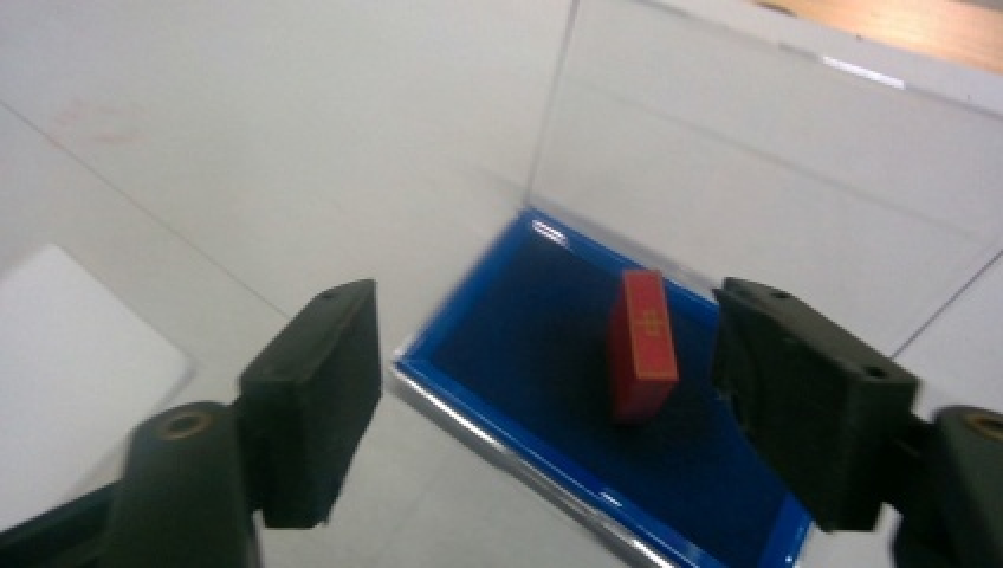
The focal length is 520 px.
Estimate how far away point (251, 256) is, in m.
0.22
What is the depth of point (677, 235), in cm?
21.9
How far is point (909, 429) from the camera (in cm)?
6.6
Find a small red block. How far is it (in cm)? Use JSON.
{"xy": [642, 344], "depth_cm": 13.2}
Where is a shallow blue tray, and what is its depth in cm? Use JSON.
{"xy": [521, 344], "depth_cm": 18.0}
